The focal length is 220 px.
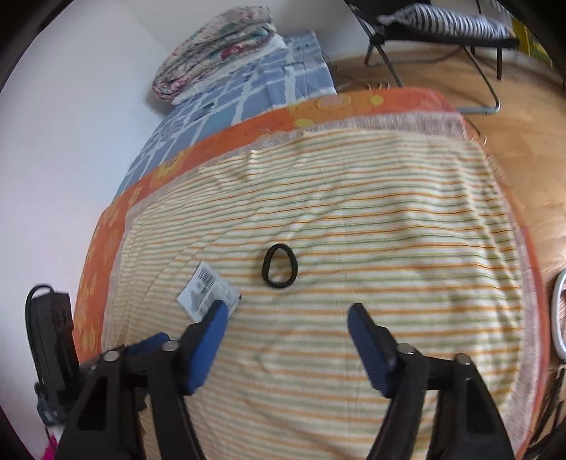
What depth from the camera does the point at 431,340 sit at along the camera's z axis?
0.126m

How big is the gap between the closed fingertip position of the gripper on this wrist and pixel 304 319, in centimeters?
5.2

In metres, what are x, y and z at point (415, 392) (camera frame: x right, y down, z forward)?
(0.040, 0.045, 0.046)

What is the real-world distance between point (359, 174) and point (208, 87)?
1092 millimetres

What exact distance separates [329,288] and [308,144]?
0.593 ft

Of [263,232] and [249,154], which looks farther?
[249,154]

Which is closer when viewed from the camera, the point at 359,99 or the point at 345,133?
the point at 345,133

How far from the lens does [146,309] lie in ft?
0.850

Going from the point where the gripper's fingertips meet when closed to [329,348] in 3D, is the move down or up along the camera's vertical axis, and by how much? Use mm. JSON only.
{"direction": "down", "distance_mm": 44}

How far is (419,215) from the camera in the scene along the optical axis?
0.546ft

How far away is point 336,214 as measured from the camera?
0.659ft

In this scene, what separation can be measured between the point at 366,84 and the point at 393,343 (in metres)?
1.195

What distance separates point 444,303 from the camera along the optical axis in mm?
132

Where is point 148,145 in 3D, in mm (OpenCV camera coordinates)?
(-670, -494, 833)

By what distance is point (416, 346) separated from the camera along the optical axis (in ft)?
0.425

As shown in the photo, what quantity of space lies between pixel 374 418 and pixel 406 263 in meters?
0.128

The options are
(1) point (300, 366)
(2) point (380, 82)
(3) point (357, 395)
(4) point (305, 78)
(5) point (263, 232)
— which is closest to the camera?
(3) point (357, 395)

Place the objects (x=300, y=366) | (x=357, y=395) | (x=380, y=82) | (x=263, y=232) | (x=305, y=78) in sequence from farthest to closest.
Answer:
1. (x=380, y=82)
2. (x=305, y=78)
3. (x=263, y=232)
4. (x=300, y=366)
5. (x=357, y=395)

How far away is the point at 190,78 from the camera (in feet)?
2.658

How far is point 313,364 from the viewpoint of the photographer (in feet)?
0.507

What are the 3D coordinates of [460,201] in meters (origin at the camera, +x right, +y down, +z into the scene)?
(0.168, -0.043, 0.154)

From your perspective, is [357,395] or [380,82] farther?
[380,82]

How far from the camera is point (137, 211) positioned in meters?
0.390

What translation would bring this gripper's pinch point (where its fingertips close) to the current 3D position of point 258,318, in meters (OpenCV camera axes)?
(-0.025, 0.029, 0.059)

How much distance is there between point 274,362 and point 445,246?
176 millimetres

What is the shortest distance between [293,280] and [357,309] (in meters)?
0.096

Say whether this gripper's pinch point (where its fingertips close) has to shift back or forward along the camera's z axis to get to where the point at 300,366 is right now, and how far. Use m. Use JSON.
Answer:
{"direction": "forward", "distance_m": 0.029}
